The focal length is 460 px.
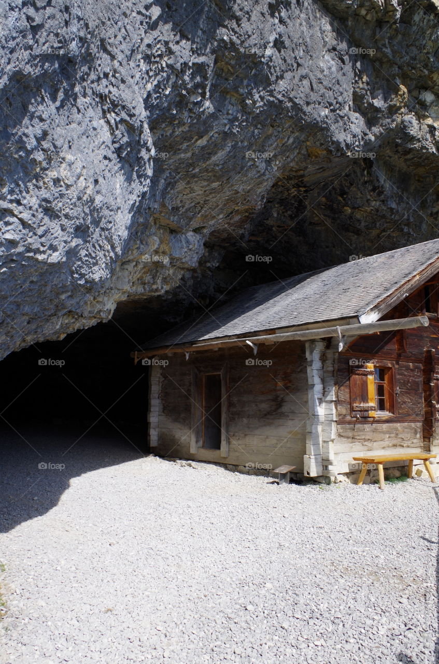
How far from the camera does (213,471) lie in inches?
416

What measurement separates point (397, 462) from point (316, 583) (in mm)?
6080

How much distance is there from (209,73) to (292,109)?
7.96 feet

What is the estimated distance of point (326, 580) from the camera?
16.0ft

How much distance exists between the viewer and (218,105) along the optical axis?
891 centimetres

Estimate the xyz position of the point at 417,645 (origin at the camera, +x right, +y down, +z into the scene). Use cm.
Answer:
(159, 252, 370)

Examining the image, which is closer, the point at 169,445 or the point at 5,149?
the point at 5,149

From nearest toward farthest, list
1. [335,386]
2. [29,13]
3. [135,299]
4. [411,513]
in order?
1. [29,13]
2. [411,513]
3. [335,386]
4. [135,299]

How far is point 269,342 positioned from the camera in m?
9.70

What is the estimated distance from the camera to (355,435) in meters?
9.51

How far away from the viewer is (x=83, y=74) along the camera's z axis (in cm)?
630

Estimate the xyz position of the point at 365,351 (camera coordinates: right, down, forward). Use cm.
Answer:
(320, 43, 1009)

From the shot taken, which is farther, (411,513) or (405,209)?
(405,209)

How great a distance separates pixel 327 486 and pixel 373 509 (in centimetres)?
132

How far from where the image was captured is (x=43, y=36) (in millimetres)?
5328

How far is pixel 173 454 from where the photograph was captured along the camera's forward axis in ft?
40.9

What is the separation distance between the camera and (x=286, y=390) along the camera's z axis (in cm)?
977

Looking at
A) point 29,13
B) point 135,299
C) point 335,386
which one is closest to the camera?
point 29,13

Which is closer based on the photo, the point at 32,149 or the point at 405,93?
the point at 32,149

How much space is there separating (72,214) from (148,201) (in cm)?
277

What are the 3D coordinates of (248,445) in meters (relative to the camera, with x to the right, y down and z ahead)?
(0.66, 2.58, 10.47)

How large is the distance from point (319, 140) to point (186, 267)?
4.52 meters

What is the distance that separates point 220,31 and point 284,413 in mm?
7474
